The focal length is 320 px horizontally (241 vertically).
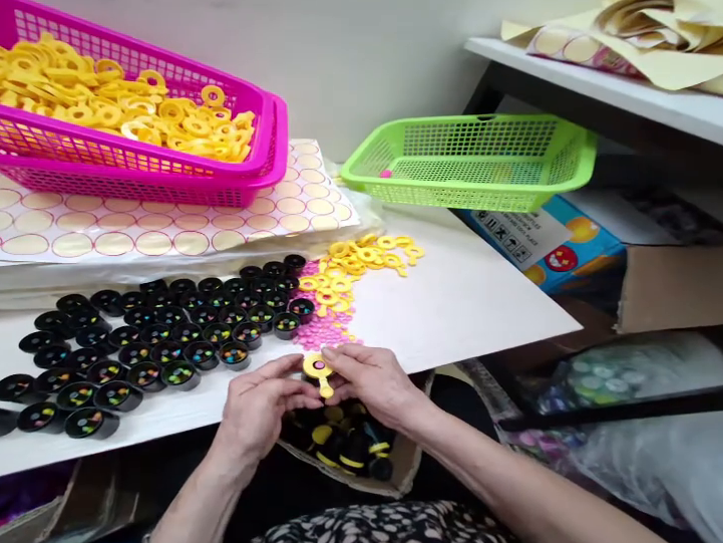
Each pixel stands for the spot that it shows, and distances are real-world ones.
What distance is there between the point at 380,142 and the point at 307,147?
186 mm

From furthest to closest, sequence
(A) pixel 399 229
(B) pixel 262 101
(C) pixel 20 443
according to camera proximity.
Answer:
(A) pixel 399 229 → (B) pixel 262 101 → (C) pixel 20 443

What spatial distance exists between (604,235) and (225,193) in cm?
53.9

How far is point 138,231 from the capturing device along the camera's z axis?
341 mm

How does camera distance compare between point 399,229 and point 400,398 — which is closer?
point 400,398

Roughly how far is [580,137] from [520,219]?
0.18m

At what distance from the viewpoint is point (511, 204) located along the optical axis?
1.767 ft

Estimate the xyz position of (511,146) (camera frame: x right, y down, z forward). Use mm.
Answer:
(268, -307, 644)

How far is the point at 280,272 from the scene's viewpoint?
0.42 metres

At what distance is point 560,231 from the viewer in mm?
591

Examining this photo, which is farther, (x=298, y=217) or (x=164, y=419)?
(x=298, y=217)

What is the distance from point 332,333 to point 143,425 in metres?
0.23

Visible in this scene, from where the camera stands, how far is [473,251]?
0.58 m

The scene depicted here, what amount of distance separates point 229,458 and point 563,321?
464mm

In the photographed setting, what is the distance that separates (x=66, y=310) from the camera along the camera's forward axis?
0.32 metres

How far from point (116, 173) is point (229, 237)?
0.15 meters

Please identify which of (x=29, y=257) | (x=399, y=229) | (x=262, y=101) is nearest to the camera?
(x=29, y=257)

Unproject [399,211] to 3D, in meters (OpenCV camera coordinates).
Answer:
(0.064, -0.145, 0.602)

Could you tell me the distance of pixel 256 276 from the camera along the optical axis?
15.83 inches

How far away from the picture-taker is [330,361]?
12.54 inches

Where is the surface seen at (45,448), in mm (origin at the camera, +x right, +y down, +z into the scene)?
(-296, 222, 254)

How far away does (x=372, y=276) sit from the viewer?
0.49 metres

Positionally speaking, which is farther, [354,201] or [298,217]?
[354,201]
